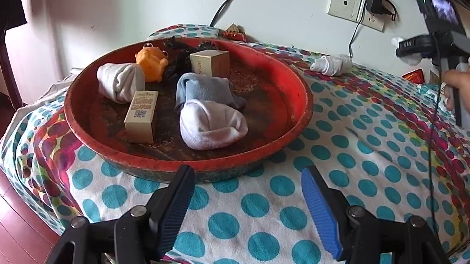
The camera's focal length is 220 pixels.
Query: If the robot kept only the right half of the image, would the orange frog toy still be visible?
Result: No
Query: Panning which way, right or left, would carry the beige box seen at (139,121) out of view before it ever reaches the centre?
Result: Right
